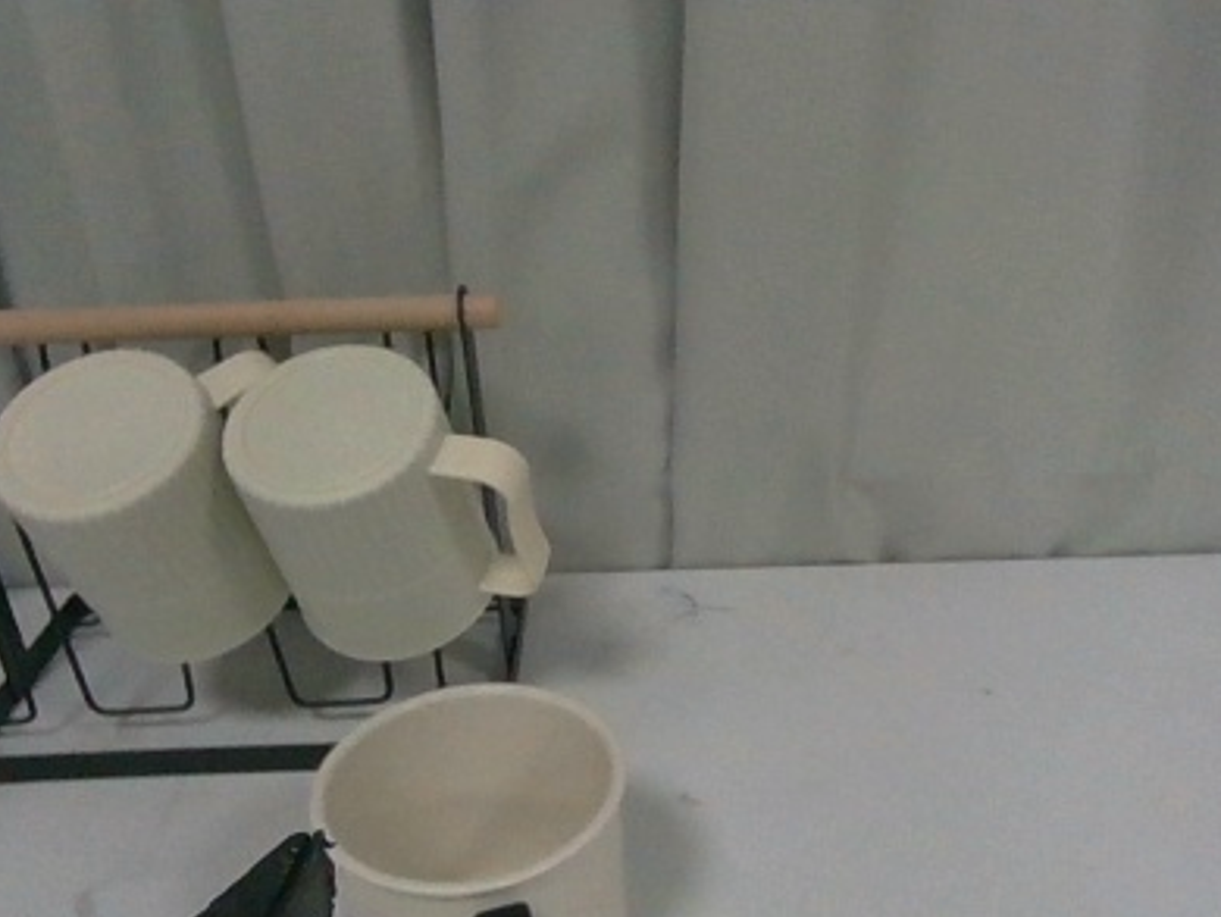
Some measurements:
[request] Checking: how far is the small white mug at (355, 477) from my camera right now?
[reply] About 40.9 cm
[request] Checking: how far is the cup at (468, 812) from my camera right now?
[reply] About 43.9 cm
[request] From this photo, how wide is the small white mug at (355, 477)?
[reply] About 8.5 cm
